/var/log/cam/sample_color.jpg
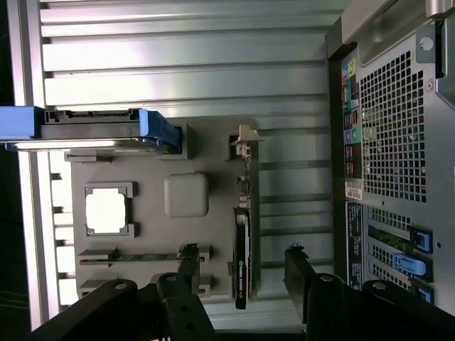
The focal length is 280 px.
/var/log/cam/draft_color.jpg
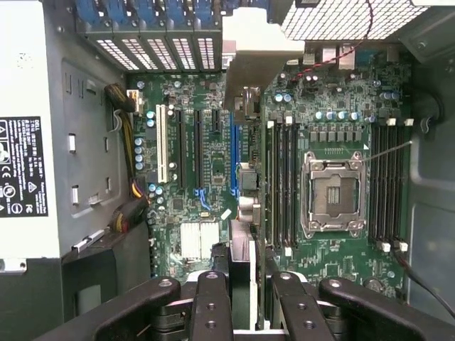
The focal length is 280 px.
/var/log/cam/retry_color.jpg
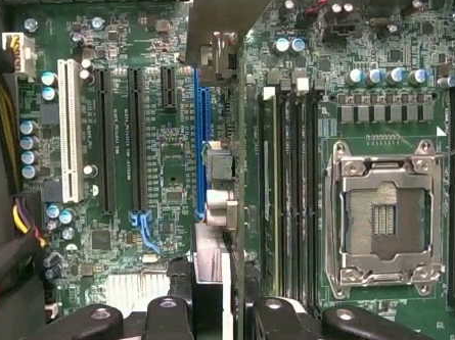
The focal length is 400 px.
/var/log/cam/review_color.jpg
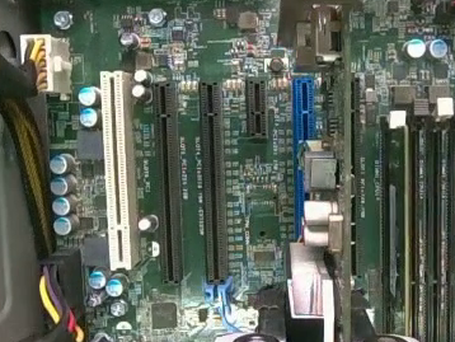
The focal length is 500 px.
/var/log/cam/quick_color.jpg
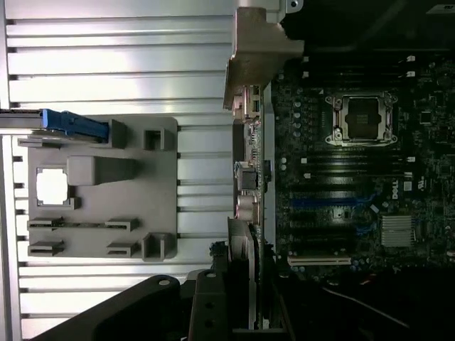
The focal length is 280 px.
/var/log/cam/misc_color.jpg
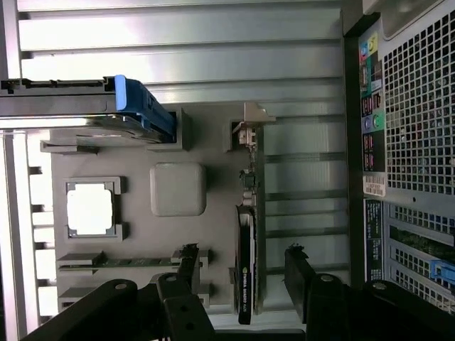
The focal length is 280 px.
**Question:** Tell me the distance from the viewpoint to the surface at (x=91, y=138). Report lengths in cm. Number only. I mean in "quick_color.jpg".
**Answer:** 34.2

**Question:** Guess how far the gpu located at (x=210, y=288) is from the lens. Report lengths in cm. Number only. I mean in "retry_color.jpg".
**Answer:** 12.7

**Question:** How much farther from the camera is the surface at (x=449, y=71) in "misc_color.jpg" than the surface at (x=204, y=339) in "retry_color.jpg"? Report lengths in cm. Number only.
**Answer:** 4.4

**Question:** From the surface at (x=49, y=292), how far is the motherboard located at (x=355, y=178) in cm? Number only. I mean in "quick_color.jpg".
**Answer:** 48.5

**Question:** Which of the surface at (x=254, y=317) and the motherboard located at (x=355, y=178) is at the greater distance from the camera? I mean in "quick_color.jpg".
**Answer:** motherboard located at (x=355, y=178)

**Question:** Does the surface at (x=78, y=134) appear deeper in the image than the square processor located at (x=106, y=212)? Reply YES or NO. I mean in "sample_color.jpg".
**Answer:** NO

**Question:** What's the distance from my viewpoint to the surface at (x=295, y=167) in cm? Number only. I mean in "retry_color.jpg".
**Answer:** 26.0

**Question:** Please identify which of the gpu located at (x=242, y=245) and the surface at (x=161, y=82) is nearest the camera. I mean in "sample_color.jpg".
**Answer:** gpu located at (x=242, y=245)

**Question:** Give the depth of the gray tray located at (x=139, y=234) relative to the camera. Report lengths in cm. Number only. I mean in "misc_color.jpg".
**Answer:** 28.7

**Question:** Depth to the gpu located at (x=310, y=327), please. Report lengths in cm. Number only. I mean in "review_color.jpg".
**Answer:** 12.4

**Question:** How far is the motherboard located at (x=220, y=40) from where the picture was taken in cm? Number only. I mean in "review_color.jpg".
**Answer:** 22.4

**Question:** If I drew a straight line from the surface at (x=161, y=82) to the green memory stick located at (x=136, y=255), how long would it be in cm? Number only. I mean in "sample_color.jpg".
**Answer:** 20.3

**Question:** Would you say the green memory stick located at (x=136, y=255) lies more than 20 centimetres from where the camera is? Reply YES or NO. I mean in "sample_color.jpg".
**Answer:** YES

